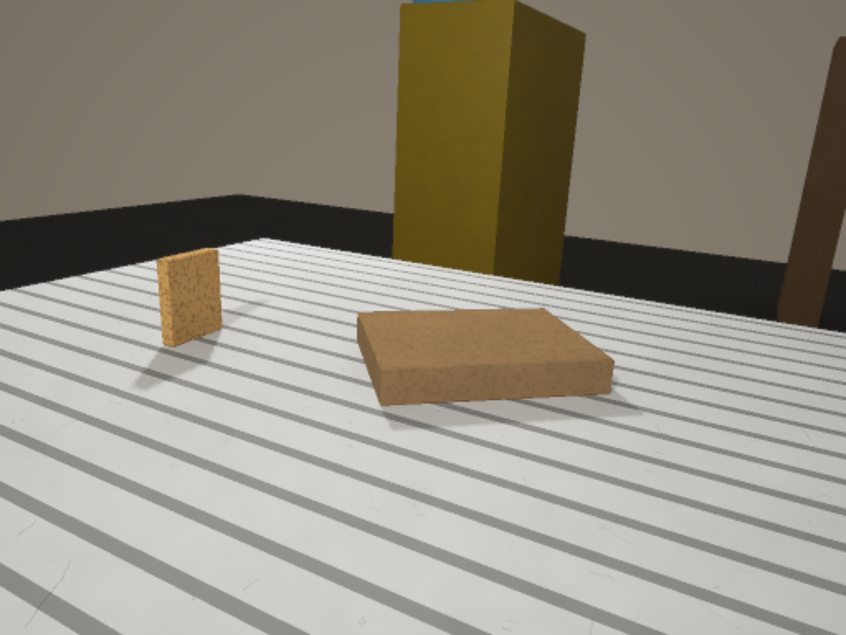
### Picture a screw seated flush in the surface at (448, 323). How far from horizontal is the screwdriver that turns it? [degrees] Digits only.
90

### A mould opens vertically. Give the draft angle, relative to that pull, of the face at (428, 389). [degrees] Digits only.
0

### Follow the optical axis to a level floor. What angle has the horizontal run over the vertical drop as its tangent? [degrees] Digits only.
73

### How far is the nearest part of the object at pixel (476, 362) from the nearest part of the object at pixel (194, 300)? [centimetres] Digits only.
9.0

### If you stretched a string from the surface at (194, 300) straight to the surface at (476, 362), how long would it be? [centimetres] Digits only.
18.2

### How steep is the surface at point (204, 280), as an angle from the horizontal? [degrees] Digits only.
90

